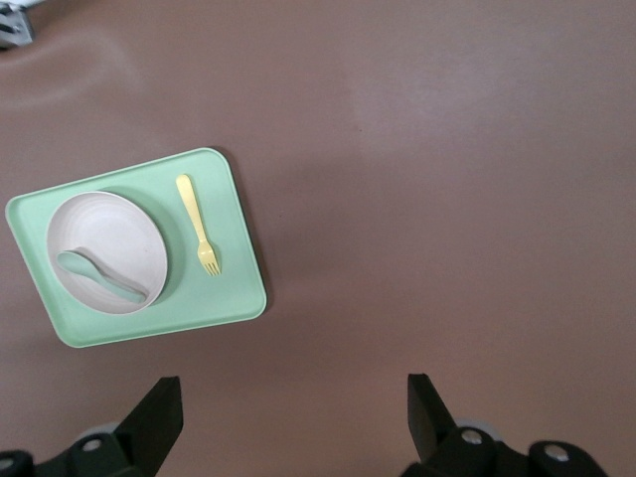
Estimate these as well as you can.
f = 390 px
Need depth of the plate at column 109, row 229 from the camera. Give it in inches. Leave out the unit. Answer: 23.2
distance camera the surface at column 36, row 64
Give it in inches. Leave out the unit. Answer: 21.4
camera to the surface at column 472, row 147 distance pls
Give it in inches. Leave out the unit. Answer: 19.7
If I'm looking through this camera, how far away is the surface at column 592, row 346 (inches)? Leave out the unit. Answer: 21.6
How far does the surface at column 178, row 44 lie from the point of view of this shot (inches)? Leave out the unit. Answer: 20.2
